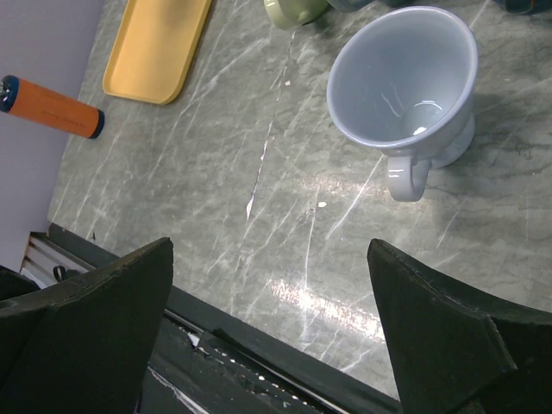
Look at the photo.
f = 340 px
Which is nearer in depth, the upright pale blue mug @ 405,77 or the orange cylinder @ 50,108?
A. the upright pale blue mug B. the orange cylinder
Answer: A
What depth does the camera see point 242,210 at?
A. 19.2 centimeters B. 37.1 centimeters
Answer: B
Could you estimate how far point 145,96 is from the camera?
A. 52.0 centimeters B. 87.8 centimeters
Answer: A
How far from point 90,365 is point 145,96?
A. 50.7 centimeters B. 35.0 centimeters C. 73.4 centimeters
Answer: A
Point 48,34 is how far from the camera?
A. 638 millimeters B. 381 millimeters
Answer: A
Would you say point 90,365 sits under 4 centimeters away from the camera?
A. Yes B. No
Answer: B
